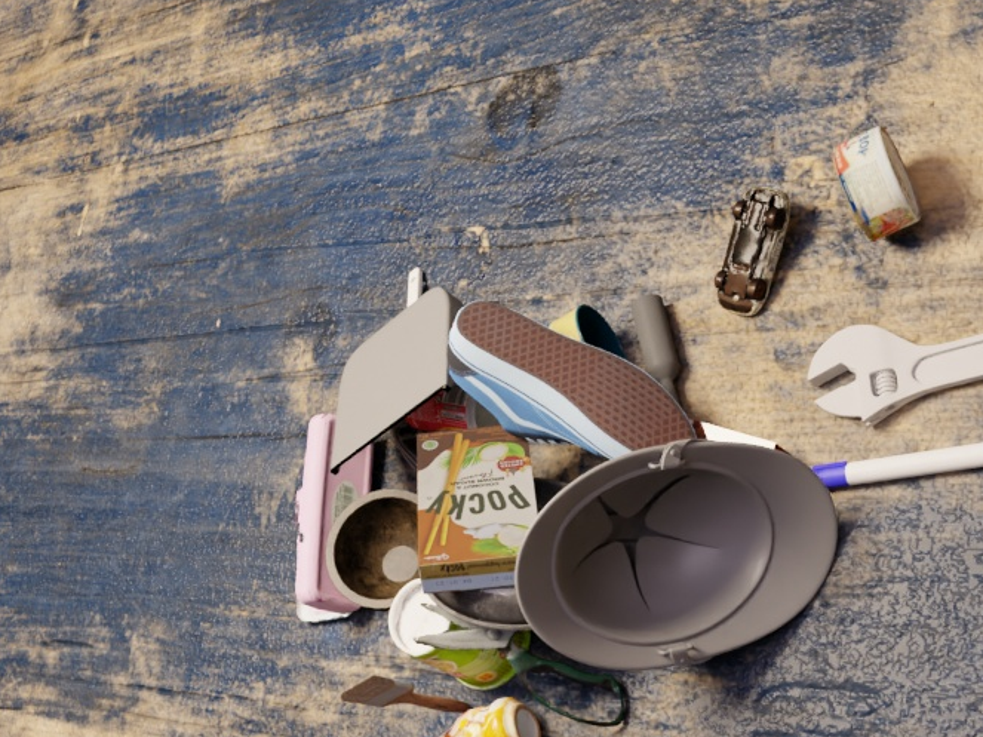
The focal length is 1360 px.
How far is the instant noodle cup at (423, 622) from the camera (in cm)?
123.7
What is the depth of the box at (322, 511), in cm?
140.0
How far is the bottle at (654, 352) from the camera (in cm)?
123.3
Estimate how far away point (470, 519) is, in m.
1.17
